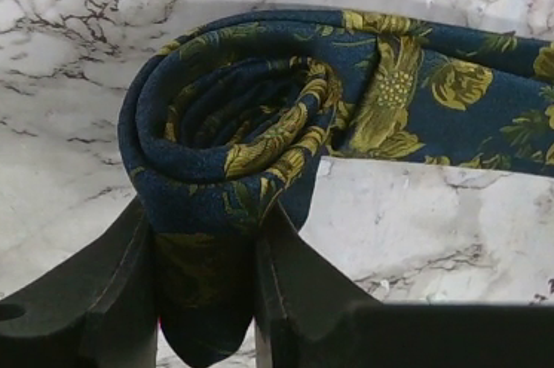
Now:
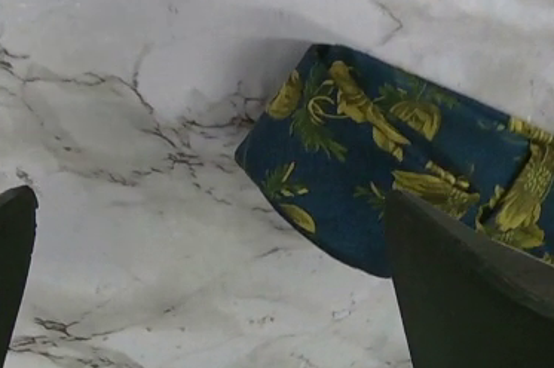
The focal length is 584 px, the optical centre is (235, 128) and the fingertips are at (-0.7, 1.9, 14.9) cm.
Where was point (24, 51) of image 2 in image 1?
out of view
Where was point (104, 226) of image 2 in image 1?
out of view
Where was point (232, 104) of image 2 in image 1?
[13, 0]
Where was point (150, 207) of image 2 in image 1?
out of view
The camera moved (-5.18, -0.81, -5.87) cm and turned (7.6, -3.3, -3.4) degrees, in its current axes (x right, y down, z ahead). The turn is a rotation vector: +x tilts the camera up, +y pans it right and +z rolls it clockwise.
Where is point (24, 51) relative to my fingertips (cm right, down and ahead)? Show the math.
Same point in image 1: out of view, so can't triangulate
Depth ≈ 21.5 cm
Right of the camera = (x - centre x) * depth / focal length = (24 - 235) * 21.5 / 584 = -7.8 cm
Down from the camera = (y - centre y) * depth / focal length = (51 - 128) * 21.5 / 584 = -2.8 cm
From the fingertips = (right, down, depth) - fingertips = (-7.8, -2.8, 21.5) - (-0.7, 1.9, 14.9) = (-7.1, -4.7, 6.6) cm
Would closing now pinch that exact spot? no
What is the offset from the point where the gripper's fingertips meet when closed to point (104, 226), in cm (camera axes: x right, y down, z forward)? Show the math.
Same point in image 1: out of view, so can't triangulate
Depth ≈ 23.9 cm
Right of the camera = (x - centre x) * depth / focal length = (104 - 235) * 23.9 / 584 = -5.4 cm
Down from the camera = (y - centre y) * depth / focal length = (226 - 128) * 23.9 / 584 = 4.0 cm
From the fingertips = (right, down, depth) - fingertips = (-5.4, 4.0, 23.9) - (-0.7, 1.9, 14.9) = (-4.7, 2.1, 9.0) cm
Would closing now pinch that exact spot? no
